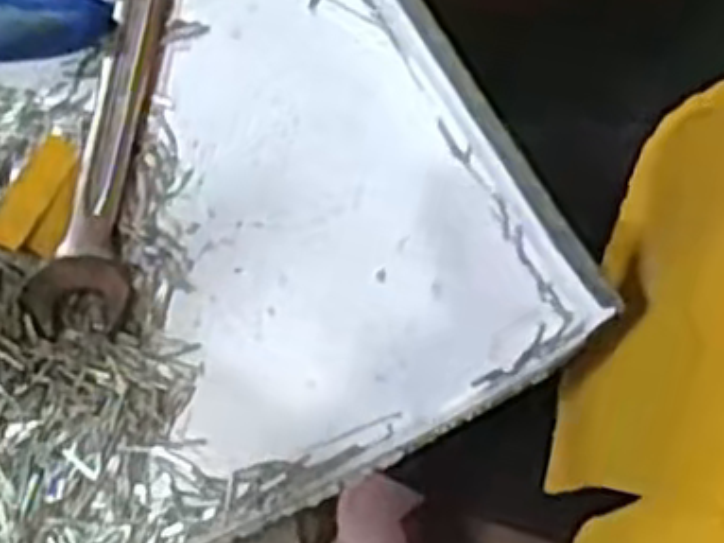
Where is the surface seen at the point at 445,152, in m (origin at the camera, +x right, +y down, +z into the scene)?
(0.029, -0.042, 0.462)

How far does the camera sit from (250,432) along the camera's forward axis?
41.6 cm

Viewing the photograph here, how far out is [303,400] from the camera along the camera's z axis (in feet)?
1.38

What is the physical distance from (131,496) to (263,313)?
7.4 cm

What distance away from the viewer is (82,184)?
1.411 feet

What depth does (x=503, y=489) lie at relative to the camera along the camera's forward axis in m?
0.57

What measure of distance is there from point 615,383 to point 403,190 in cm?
9.8

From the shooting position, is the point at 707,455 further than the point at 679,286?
No

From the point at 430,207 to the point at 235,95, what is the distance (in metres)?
0.08

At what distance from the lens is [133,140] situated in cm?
44.3

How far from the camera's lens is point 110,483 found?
15.99 inches

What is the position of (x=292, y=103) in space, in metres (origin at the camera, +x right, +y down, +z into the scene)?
(-0.025, -0.059, 0.456)

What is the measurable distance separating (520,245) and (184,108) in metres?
0.13

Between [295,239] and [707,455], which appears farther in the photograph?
[295,239]

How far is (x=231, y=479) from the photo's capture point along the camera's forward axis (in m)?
0.41

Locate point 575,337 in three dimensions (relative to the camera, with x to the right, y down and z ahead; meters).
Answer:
(0.070, 0.022, 0.440)

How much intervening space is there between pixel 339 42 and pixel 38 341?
0.499 ft

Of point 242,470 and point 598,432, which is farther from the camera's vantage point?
point 598,432

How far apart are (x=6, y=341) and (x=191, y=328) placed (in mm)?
61

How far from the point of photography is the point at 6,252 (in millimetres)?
423

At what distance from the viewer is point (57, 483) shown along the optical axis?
1.321 feet
